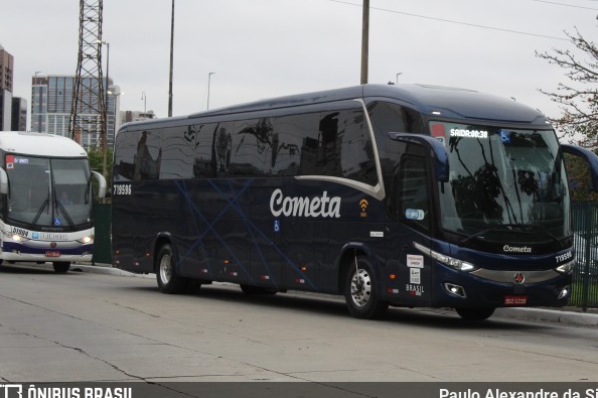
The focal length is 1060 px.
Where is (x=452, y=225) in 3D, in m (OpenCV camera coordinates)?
(2.26, 0.38, 15.61)

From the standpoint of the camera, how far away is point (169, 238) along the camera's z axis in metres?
23.0

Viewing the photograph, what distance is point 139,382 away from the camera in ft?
33.2

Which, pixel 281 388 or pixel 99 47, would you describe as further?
pixel 99 47

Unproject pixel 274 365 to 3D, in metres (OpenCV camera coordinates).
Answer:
(-0.26, 1.77, 11.36)

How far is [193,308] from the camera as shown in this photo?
62.3 ft

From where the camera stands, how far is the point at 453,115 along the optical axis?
1605cm

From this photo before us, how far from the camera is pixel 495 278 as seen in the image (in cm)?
1569

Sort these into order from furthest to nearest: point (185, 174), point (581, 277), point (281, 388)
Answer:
1. point (185, 174)
2. point (581, 277)
3. point (281, 388)

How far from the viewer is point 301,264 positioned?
1864 cm

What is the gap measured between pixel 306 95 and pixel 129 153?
7454mm

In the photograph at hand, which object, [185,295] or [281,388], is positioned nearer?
[281,388]

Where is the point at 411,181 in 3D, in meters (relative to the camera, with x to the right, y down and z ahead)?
(1.69, -0.26, 16.05)

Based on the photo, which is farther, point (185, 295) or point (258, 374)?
point (185, 295)

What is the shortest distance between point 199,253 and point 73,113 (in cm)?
5103

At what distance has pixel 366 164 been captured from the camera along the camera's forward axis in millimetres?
16901

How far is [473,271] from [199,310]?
5.27 m

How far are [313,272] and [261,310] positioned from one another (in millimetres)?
1349

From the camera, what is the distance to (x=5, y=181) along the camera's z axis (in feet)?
100

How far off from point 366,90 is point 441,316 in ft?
14.9

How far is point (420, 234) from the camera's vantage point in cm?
1590

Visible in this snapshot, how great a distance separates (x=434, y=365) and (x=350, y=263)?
242 inches

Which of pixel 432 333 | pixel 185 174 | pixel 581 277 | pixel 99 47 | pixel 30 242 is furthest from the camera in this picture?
pixel 99 47
